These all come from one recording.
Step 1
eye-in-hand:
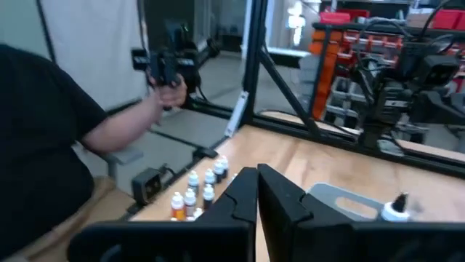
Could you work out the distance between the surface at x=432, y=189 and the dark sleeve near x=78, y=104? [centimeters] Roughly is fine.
97cm

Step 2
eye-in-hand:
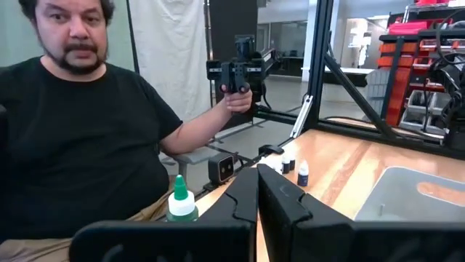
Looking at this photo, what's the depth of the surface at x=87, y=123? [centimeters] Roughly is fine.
60cm

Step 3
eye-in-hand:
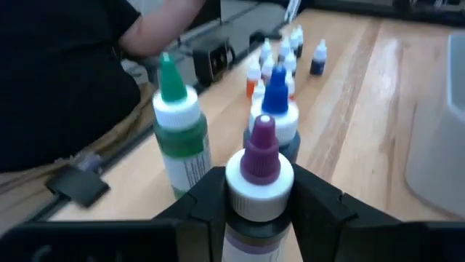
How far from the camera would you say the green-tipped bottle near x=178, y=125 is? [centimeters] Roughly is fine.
14cm

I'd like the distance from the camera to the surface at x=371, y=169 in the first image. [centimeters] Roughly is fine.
57cm

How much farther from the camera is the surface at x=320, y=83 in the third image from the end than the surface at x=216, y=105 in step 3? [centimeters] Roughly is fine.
217cm

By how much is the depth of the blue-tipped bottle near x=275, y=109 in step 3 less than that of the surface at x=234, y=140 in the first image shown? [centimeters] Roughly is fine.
53cm

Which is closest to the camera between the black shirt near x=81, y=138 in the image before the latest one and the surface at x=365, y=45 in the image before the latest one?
the black shirt near x=81, y=138 in the image before the latest one

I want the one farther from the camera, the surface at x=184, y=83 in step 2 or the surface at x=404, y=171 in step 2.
the surface at x=184, y=83 in step 2

